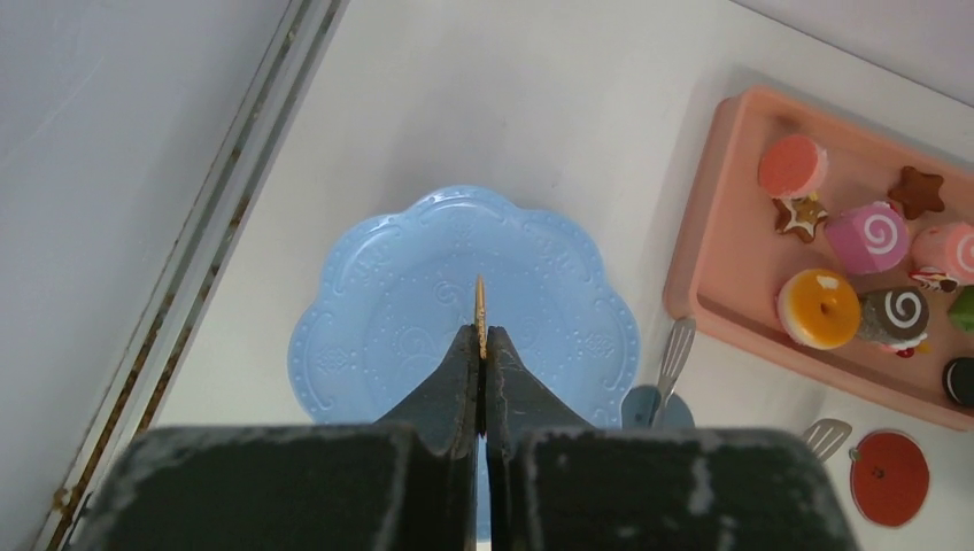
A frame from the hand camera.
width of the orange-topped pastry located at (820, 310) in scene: 0.070 m
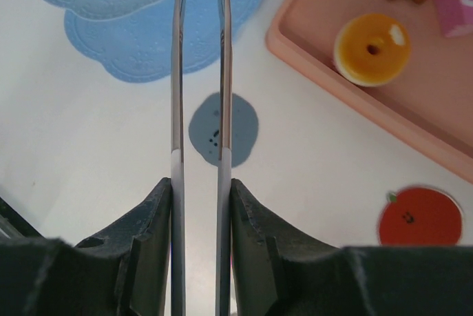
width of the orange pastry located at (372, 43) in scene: 0.069 m
